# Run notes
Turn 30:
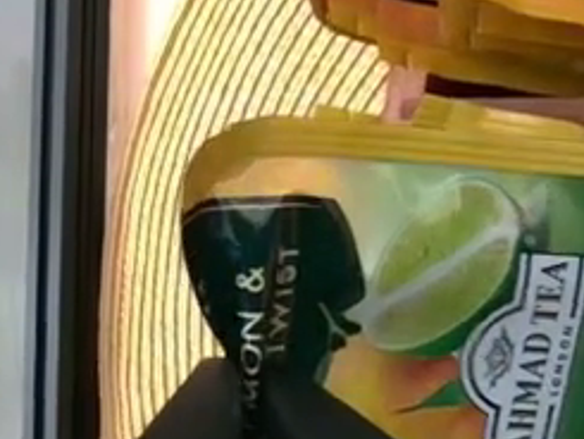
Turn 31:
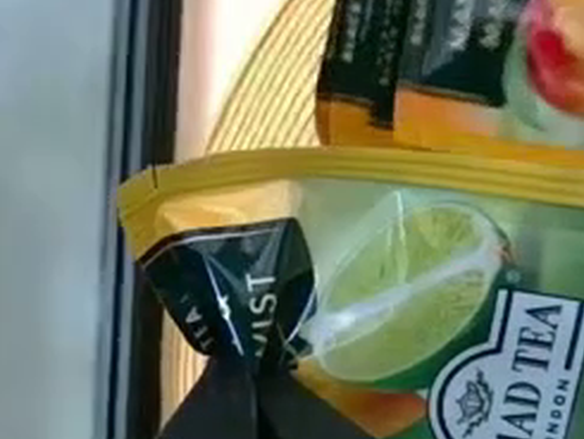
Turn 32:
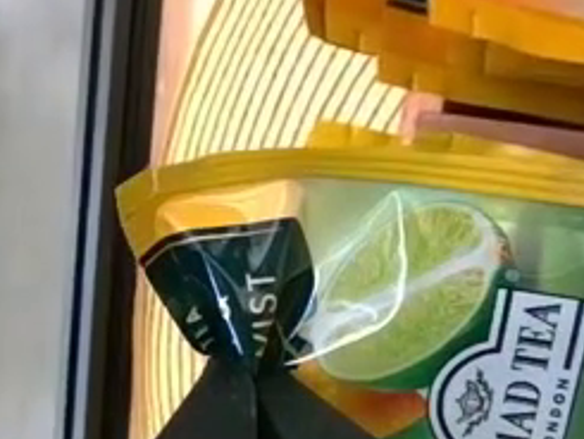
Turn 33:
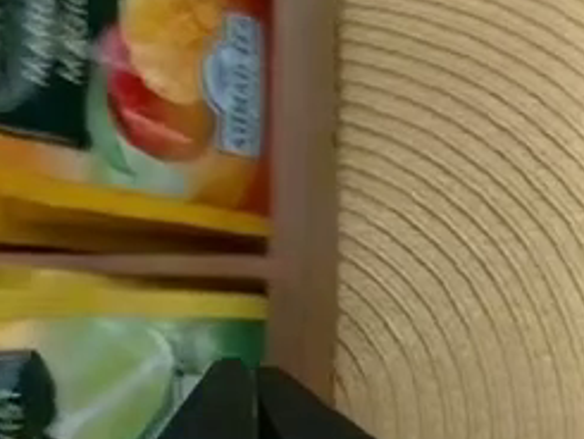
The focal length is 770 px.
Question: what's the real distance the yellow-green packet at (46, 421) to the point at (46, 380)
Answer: roughly 0.8 cm

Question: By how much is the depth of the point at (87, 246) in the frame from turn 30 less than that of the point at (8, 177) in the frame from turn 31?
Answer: 169.3 cm

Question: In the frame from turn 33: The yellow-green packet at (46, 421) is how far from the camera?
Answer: roughly 13.9 cm

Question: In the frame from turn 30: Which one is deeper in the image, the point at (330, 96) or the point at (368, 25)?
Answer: the point at (330, 96)

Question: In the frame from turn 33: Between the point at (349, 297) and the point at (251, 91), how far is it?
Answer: roughly 5.9 cm

